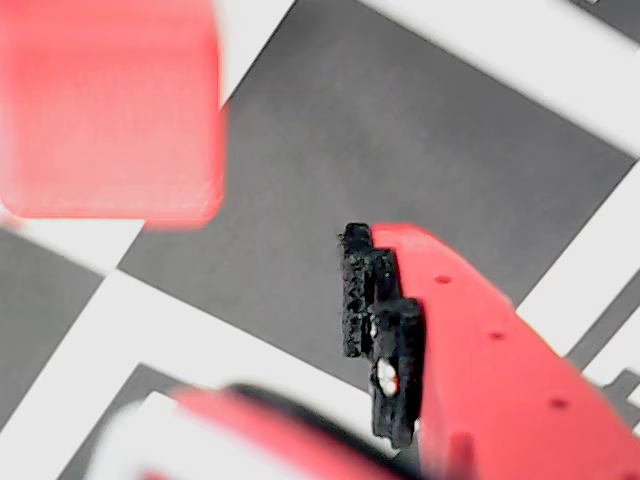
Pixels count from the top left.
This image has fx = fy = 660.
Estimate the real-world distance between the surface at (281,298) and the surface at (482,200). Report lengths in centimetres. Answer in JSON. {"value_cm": 3.8}
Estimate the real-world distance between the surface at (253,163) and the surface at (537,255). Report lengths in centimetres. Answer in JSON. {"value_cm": 5.2}
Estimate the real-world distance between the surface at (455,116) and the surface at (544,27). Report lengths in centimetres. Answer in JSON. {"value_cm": 2.0}
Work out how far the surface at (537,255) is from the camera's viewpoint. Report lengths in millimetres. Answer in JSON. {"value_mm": 115}
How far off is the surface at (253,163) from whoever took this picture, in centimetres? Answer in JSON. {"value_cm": 10.4}
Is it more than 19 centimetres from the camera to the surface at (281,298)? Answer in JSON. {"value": false}
